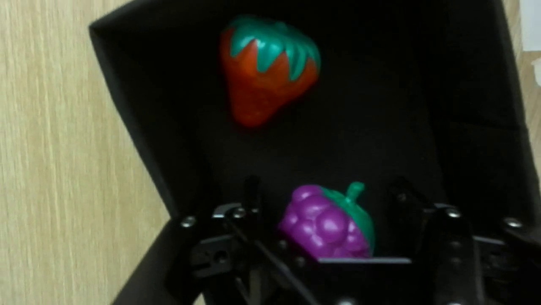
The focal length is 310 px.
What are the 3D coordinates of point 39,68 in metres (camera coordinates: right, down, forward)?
(-0.125, -0.046, 0.168)

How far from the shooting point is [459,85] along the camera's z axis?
13.2 centimetres

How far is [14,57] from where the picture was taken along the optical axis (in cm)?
16.7

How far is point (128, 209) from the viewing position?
185mm

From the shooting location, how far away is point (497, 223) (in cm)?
11.6

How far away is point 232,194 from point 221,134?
35 mm

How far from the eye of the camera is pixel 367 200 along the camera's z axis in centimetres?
17.5

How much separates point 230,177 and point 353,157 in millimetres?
69

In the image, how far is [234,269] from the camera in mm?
119

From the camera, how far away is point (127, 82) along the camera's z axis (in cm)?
11.5

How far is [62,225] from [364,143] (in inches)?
7.23

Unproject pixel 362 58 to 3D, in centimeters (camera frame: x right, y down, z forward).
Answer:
(4.7, -4.9, 15.9)

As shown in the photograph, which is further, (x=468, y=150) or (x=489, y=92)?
(x=468, y=150)

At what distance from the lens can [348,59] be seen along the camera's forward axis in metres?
0.160

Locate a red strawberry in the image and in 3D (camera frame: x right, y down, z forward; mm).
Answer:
(266, 76), at (-2, -30, 118)

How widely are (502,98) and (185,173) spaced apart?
0.424 ft

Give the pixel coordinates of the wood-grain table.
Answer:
(64, 169)

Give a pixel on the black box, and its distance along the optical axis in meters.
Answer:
(148, 114), 0.124 meters

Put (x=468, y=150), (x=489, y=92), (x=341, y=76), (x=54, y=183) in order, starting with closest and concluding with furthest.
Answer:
(x=489, y=92), (x=468, y=150), (x=341, y=76), (x=54, y=183)

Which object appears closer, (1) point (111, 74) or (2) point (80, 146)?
(1) point (111, 74)
